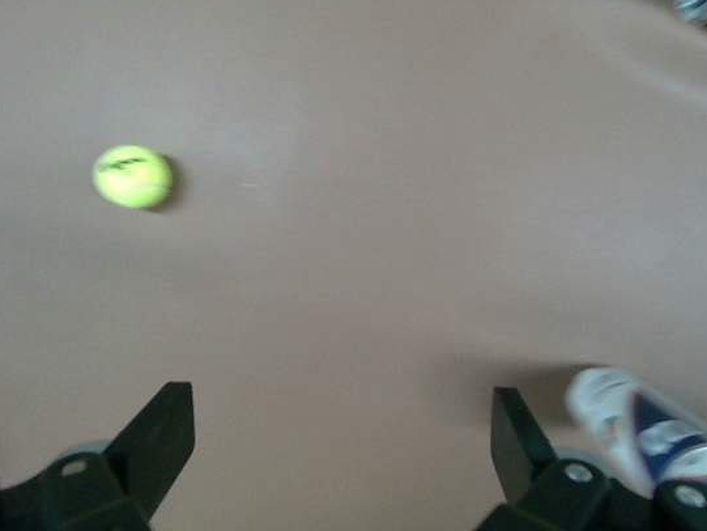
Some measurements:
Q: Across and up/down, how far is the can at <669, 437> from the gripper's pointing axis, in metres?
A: It's 0.24 m to the right and 0.12 m down.
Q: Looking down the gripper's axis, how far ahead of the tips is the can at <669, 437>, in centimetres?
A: 22 cm more.
